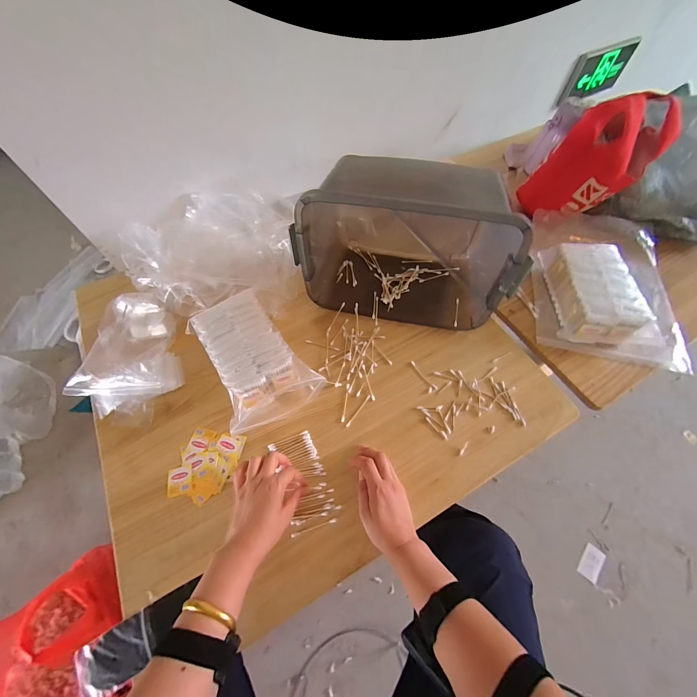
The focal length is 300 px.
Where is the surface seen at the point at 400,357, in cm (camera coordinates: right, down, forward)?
(10.3, 1.8, 59.4)

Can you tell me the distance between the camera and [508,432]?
52.6cm

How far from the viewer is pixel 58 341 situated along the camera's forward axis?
4.158 feet

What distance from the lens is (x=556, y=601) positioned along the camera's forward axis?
2.660ft

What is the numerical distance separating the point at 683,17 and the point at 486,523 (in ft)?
6.383

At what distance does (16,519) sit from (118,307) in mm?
884

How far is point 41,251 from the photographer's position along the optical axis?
149.5cm

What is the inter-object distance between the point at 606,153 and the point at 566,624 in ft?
3.734

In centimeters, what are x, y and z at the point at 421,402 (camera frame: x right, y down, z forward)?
(13.4, 10.0, 55.0)

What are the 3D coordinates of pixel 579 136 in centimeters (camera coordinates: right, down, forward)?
(49.9, -45.7, 64.5)

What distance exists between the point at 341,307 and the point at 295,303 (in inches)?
3.89

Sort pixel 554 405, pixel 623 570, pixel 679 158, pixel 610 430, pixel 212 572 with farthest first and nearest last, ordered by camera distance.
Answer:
pixel 610 430
pixel 623 570
pixel 679 158
pixel 554 405
pixel 212 572

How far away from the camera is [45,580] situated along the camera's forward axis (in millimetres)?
840

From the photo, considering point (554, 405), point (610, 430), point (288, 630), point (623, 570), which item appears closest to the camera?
point (554, 405)

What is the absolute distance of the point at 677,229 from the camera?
706mm

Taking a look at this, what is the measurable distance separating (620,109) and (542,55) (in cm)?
70.2

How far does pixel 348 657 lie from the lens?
0.776 metres

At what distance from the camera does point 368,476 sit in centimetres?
44.1

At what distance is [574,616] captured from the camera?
79.5 centimetres

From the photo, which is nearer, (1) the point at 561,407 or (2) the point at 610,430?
(1) the point at 561,407

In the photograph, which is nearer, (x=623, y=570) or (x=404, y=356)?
(x=404, y=356)

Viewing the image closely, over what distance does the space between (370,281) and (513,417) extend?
15.47 inches

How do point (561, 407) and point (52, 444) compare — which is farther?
point (52, 444)
